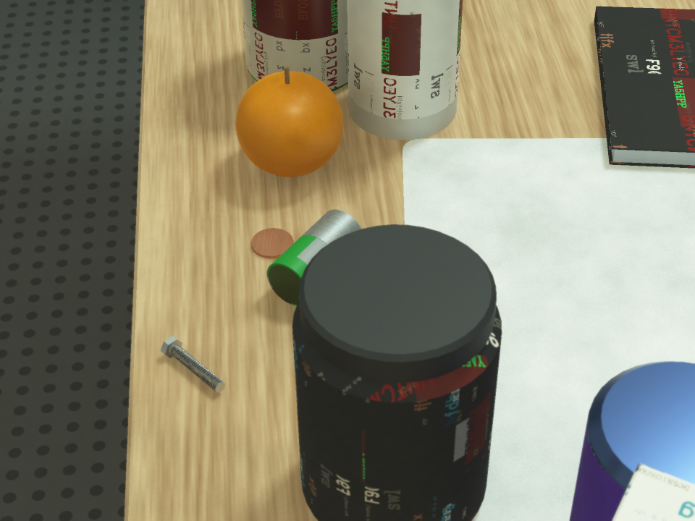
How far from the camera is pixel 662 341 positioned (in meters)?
0.62

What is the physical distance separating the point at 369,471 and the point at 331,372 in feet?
0.16

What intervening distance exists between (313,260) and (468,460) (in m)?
0.10

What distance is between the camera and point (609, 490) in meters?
0.41

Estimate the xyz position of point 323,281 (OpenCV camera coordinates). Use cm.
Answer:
(-0.9, 0.8, 47.7)

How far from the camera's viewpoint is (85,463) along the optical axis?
1.75 m

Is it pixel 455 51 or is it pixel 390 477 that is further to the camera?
pixel 455 51

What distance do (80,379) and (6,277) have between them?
10.61 inches

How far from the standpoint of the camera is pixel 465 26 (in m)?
0.83

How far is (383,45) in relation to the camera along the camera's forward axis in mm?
698

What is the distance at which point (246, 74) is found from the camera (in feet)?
2.60

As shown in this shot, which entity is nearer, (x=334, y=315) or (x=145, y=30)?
(x=334, y=315)

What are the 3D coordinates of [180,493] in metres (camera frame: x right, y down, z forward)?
(-0.073, 0.102, 0.554)

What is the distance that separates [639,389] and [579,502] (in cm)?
4.6

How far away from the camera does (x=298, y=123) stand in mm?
677

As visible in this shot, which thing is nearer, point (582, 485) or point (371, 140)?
point (582, 485)

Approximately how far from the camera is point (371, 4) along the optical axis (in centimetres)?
68.5
